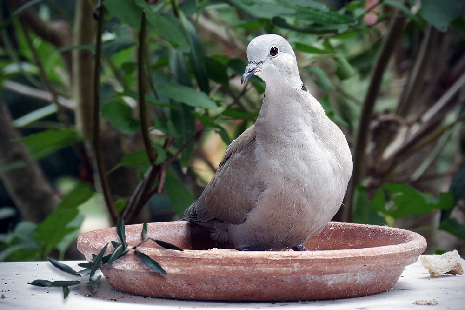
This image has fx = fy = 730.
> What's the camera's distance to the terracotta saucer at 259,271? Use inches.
23.0 inches
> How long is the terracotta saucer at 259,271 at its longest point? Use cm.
27.0 centimeters
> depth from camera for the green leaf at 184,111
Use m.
0.876 meters
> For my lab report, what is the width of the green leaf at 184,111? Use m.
0.027 meters
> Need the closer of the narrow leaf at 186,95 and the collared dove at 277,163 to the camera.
The collared dove
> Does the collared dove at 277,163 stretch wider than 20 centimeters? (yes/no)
No
